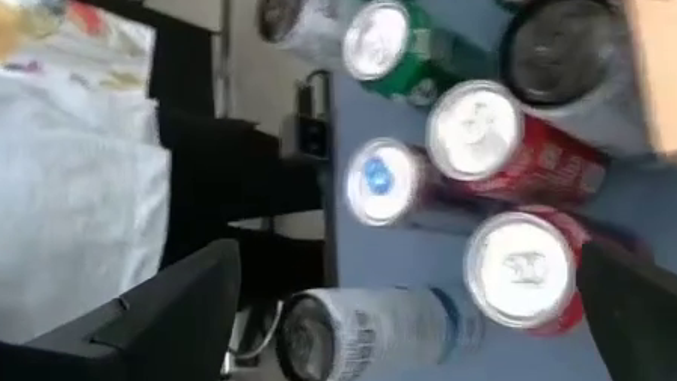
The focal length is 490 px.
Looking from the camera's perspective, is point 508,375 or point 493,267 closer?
point 493,267

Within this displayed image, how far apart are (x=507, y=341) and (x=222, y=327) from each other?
0.975 ft

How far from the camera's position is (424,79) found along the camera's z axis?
0.31m

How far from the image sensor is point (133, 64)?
6.161 ft

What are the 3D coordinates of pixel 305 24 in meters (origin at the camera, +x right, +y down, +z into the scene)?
(-0.022, -0.111, 0.325)

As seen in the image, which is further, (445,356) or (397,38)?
(445,356)

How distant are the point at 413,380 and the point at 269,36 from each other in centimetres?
28.9

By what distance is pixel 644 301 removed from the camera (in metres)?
0.08

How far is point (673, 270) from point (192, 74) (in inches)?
80.93

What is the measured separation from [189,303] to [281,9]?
29.5 centimetres

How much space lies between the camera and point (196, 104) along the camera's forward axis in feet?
6.74

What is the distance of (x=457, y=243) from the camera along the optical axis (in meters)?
0.38

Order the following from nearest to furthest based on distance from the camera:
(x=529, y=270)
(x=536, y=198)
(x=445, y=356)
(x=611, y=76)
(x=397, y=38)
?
1. (x=611, y=76)
2. (x=529, y=270)
3. (x=536, y=198)
4. (x=397, y=38)
5. (x=445, y=356)

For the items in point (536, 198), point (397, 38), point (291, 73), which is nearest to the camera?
point (536, 198)

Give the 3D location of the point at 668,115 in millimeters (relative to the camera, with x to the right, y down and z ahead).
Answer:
(106, -24, 147)

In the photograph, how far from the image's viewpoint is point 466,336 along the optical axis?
0.34 metres

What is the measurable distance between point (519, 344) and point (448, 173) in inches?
6.16

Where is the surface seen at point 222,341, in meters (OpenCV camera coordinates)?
(-0.022, 0.029, 0.094)

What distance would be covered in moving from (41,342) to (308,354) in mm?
225

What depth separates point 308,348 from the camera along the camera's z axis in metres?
0.28

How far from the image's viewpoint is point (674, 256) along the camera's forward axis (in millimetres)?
273

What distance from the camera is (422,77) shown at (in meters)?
0.31

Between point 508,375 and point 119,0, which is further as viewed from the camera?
point 119,0
